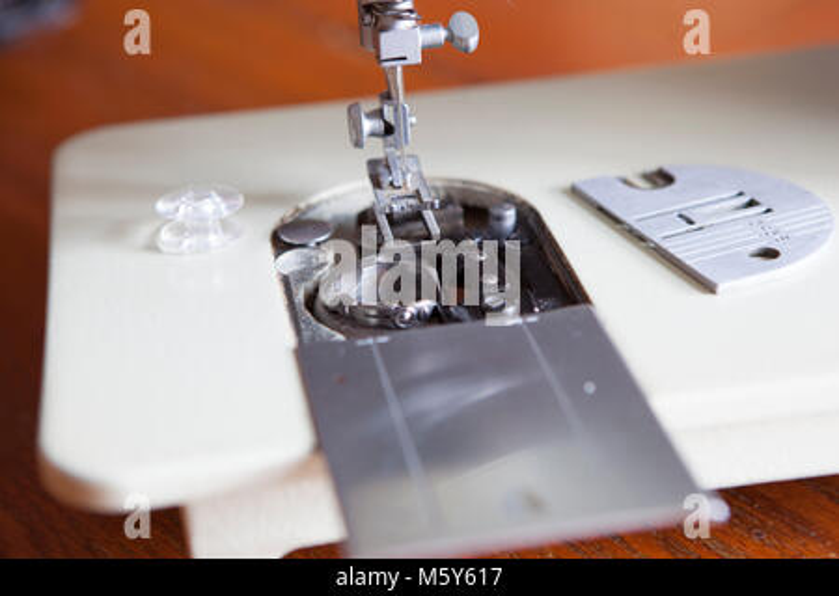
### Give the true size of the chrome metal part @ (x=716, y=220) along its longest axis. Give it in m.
approx. 0.058 metres

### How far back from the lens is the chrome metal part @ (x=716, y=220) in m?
approx. 0.375 metres

